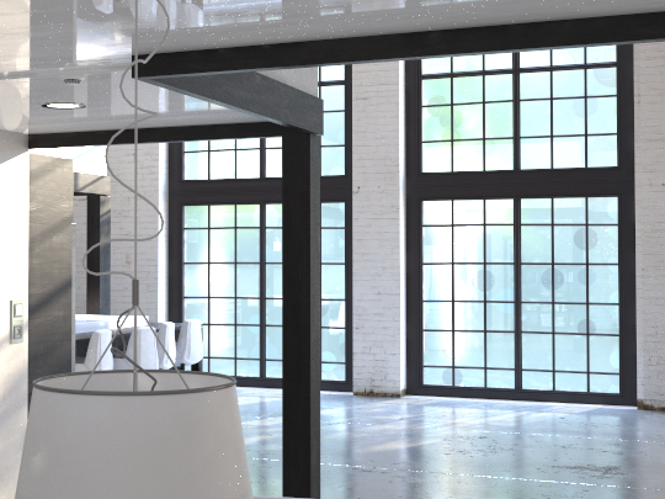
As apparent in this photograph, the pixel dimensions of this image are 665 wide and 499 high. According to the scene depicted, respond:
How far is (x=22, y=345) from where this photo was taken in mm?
6391

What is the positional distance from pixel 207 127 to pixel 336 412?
5521 millimetres

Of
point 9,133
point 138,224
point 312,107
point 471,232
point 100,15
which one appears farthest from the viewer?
point 138,224

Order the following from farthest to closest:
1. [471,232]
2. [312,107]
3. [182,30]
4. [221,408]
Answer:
[471,232]
[312,107]
[182,30]
[221,408]

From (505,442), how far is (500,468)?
45.9 inches

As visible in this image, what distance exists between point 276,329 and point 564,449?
4.81 meters

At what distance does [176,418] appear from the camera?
1.61 meters

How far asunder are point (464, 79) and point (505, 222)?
1.67 meters

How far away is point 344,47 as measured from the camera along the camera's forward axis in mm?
3716

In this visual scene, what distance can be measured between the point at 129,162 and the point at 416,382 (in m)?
4.40

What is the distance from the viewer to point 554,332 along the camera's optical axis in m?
12.1

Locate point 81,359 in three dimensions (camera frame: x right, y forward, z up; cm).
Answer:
(-217, 934, -95)

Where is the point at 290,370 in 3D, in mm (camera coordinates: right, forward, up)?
(-226, 5766, -635)

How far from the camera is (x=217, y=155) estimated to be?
1334 cm

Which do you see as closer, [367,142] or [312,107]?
[312,107]

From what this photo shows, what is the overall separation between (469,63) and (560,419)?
13.5 ft

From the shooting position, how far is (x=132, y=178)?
1335cm

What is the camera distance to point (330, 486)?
744cm

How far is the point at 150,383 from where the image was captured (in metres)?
1.92

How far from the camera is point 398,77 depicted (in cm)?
1229

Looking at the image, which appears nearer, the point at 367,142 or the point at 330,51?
the point at 330,51

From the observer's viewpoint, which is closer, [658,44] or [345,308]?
[658,44]

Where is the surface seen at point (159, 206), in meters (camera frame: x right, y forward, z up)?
(-2.12, 13.25, 0.53)
